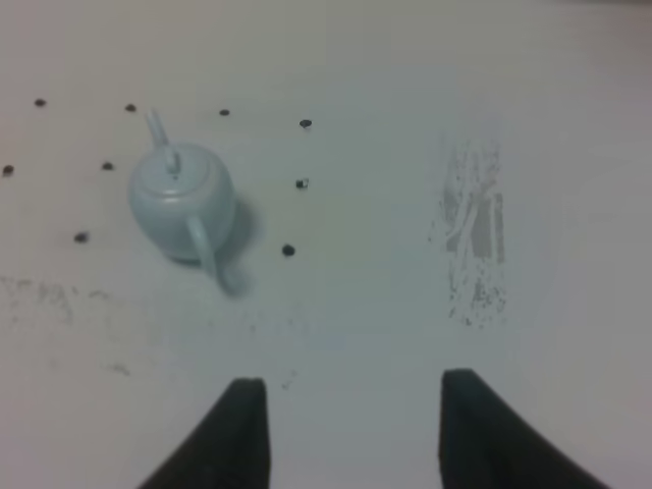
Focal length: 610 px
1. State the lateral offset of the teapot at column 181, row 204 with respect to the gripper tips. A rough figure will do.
96 mm to the left.
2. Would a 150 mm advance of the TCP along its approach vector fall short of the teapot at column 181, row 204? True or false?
True.
